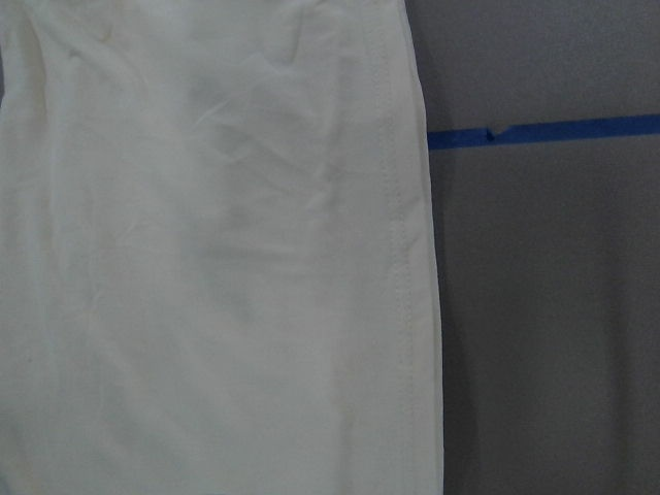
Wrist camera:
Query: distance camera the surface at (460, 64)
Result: 26.0 cm.
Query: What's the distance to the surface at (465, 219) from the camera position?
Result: 25.5 cm.
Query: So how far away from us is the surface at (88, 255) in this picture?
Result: 30.6 cm.
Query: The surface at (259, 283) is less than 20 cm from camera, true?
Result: No.
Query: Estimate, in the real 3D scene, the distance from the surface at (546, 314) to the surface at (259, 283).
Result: 15.6 cm.
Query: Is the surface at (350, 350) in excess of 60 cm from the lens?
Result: No.
